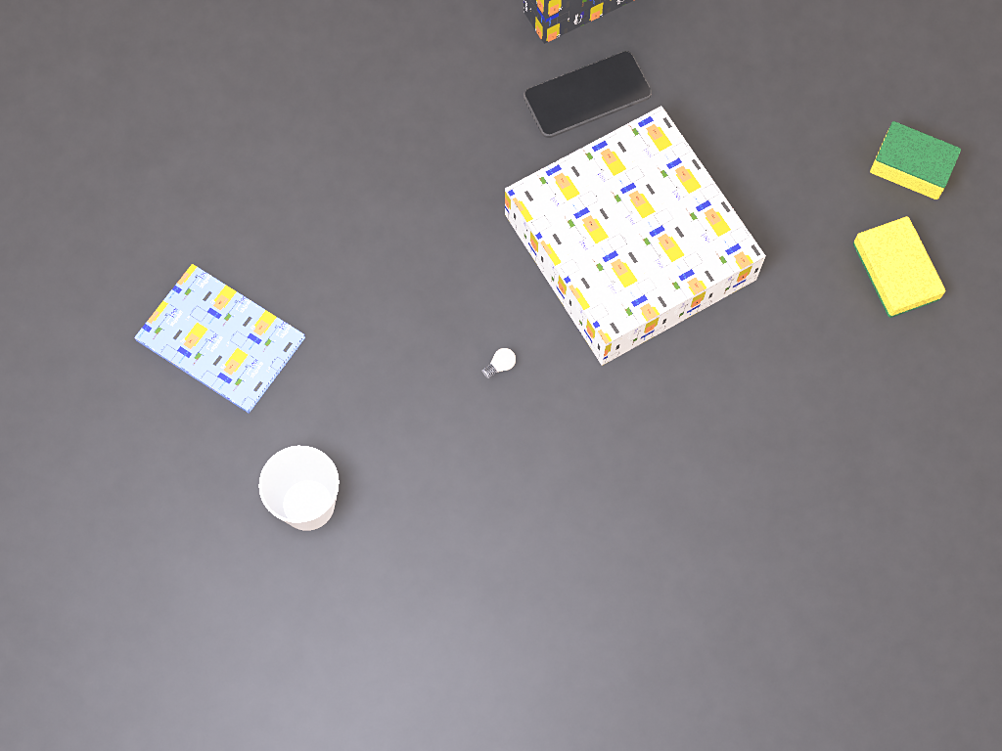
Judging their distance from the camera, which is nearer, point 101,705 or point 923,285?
point 101,705

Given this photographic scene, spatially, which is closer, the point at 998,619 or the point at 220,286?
the point at 998,619

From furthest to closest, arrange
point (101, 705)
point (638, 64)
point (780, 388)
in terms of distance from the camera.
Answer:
point (638, 64) → point (780, 388) → point (101, 705)

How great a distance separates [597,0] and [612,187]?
286 millimetres

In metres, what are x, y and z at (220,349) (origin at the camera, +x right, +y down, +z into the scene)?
(-0.343, -0.032, 1.979)

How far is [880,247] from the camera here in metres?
2.007

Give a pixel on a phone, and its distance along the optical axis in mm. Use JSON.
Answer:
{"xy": [587, 94], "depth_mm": 2100}

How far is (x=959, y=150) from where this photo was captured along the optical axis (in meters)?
2.040

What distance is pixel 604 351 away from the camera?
193.8cm

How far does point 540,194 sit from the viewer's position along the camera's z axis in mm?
1977

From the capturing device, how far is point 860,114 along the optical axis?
210.1cm

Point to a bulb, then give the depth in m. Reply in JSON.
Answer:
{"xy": [500, 362], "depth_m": 1.961}

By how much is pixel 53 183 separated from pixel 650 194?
0.760 meters

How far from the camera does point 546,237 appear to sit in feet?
6.425

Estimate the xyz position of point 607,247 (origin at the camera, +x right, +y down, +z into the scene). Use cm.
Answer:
(12.8, -15.4, 195.4)

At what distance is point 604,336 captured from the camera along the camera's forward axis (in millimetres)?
1916

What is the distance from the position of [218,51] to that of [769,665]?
105.7 cm

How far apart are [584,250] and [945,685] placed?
660mm

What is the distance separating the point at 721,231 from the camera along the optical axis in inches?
77.23
